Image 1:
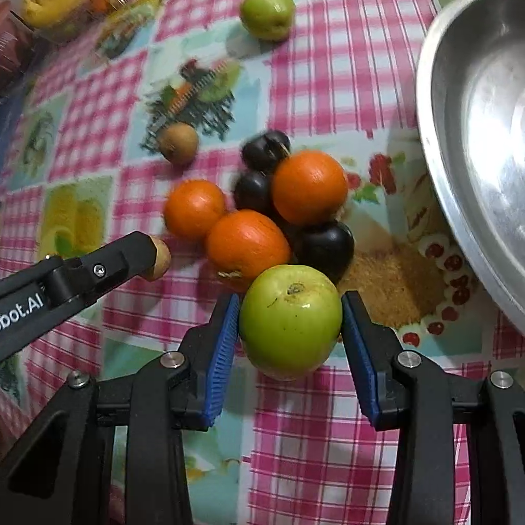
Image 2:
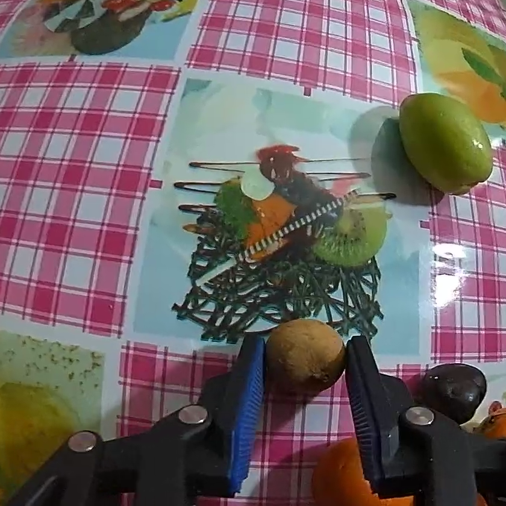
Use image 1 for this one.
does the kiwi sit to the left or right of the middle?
left
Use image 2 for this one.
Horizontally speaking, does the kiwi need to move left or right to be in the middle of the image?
left
